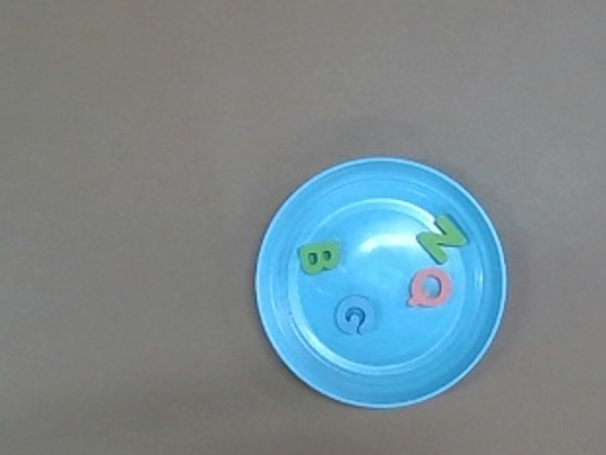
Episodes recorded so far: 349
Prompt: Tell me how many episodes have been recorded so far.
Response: 349 episodes

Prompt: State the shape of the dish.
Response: The dish is round.

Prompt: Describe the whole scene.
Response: A round blue plate with a raised rim sits on a plain brownish-grey surface. Four small letter-shaped pieces lie spread out on it: two green, one pink and one blue. The rest of the surface is empty.

Prompt: More than 0.08 m wide: is that true of the blue plate at x=385, y=363? (Y/N)
Response: Y.

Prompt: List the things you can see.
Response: There is a blue plate holding a green B, a green N or Z, a pink Q and a blue letter-like piece.

